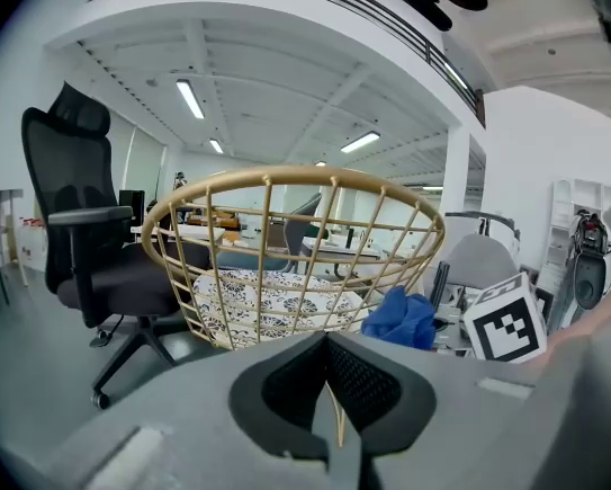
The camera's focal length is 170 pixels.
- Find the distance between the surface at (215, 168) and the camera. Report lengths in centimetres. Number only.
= 501.5
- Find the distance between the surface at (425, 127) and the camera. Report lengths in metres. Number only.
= 2.128
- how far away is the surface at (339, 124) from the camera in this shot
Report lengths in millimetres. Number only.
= 2865
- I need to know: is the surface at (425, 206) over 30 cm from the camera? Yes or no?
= no
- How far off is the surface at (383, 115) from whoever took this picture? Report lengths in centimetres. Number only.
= 223.9
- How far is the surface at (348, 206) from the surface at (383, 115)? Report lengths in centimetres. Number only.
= 256.1
